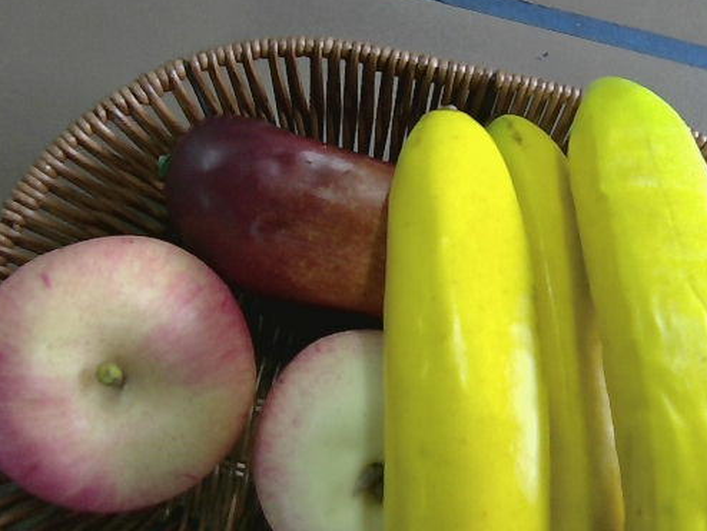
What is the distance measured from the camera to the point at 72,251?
0.629 feet

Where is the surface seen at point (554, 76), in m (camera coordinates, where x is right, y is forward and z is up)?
(0.086, 0.279, 0.081)

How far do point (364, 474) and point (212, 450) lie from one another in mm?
46

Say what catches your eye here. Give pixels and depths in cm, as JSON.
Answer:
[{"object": "basket", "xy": [79, 186], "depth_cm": 23.7}, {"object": "apples", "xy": [108, 371], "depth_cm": 18.0}, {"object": "bananas", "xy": [464, 371], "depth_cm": 15.7}]

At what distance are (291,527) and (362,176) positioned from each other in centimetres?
10.7

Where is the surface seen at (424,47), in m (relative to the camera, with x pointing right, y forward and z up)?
(0.030, 0.279, 0.093)

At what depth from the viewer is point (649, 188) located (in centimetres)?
17.2

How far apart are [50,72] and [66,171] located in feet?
0.234

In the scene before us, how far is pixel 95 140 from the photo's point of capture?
23.3 cm

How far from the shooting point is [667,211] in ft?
0.549

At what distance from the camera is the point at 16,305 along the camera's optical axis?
18.2 centimetres

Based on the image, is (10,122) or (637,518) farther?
(10,122)

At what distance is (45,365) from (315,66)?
13.1 centimetres

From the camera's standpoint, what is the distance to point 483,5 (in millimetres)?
281

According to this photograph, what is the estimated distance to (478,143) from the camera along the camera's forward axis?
0.619ft

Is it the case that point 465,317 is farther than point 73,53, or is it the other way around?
point 73,53

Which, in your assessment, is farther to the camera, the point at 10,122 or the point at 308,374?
the point at 10,122

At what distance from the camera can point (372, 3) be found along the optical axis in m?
0.281
